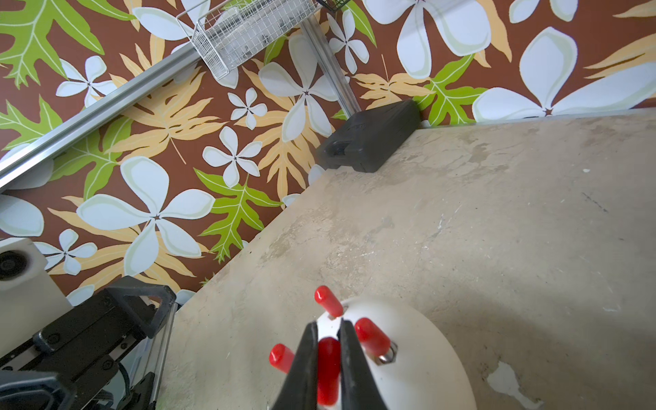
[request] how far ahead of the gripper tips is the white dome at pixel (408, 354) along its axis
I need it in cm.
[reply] 1.4 cm.
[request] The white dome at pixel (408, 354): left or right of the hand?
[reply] Right.
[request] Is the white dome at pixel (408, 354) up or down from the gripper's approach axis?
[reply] Down.
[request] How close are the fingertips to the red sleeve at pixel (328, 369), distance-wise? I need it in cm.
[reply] 1.6 cm.
